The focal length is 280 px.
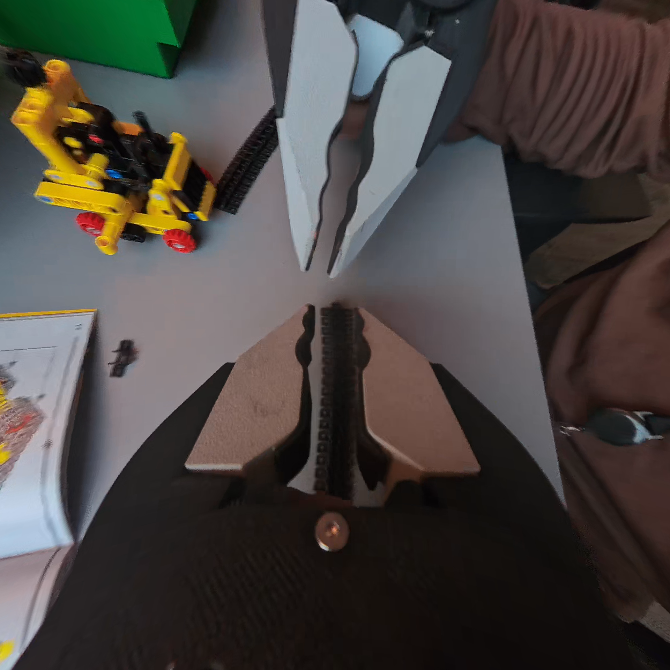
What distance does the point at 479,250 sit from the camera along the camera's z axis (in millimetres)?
219

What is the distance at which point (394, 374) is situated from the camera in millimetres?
90

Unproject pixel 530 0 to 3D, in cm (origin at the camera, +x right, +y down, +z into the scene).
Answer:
(13.4, -22.9, 19.3)

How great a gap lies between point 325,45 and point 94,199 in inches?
5.17

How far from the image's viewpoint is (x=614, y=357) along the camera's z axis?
0.782 ft

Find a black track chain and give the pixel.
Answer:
(335, 399)

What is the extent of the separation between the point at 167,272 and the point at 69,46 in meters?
0.187

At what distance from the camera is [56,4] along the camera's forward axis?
178 mm

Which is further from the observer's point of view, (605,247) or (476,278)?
(605,247)

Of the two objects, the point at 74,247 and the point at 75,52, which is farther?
the point at 75,52

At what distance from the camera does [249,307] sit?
0.585 ft

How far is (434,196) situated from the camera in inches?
8.95

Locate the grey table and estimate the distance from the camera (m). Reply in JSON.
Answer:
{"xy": [435, 290], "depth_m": 0.203}

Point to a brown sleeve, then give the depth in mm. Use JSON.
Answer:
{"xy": [561, 90], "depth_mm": 214}

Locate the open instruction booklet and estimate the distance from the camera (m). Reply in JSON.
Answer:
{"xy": [29, 417], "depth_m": 0.133}

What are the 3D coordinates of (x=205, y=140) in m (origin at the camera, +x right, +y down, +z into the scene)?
(-0.096, -0.145, 0.209)

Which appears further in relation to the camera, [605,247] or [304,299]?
[605,247]

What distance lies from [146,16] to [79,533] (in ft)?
0.989

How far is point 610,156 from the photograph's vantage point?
0.243m

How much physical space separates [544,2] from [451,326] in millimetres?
235

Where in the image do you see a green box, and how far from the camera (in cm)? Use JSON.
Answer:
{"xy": [90, 29], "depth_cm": 19.0}

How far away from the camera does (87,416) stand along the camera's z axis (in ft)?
0.485

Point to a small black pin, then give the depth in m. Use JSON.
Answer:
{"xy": [123, 357], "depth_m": 0.157}
